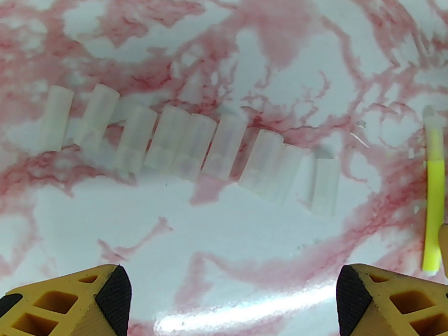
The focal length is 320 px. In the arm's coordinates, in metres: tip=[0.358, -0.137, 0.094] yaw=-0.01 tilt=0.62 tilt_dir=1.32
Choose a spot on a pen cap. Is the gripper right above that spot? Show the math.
Pen cap: at (104, 97)
Where the gripper would land: (188, 224)
Error right in the image ≈ -0.050 m
Error up in the image ≈ 0.073 m
Image right, in the arm's axes = (cos(yaw), sin(yaw)) = (cos(-0.01), sin(-0.01)) = (1.000, -0.010)
Image up, in the arm's axes = (-sin(yaw), cos(yaw)) = (0.010, 1.000)
Move = error right · image right + error up · image up = -0.050 · (1.000, -0.010) + 0.073 · (0.010, 1.000) = (-0.049, 0.073) m
New position = tip + move = (0.358, -0.137) + (-0.049, 0.073) = (0.309, -0.064) m
Distance to move = √((-0.049)² + 0.073²) = 0.088 m
Lined up (within 0.02 m)? 0.088 ≥ 0.02, so no
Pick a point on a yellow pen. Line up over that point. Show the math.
Yellow pen: at (435, 214)
Where the gripper would land: (188, 224)
Error right in the image ≈ 0.189 m
Error up in the image ≈ -0.010 m, ignoring height (the point only appears above the landing spot because of the viewpoint)
Image right, in the arm's axes = (cos(yaw), sin(yaw)) = (cos(-0.01), sin(-0.01)) = (1.000, -0.010)
Image up, in the arm's axes = (-sin(yaw), cos(yaw)) = (0.010, 1.000)
Move = error right · image right + error up · image up = 0.189 · (1.000, -0.010) + (-0.010) · (0.010, 1.000) = (0.189, -0.012) m
New position = tip + move = (0.358, -0.137) + (0.189, -0.012) = (0.547, -0.149) m
Distance to move = √(0.189² + (-0.012)²) = 0.189 m
Lined up to begin with (within 0.02 m)? 0.189 ≥ 0.02, so no
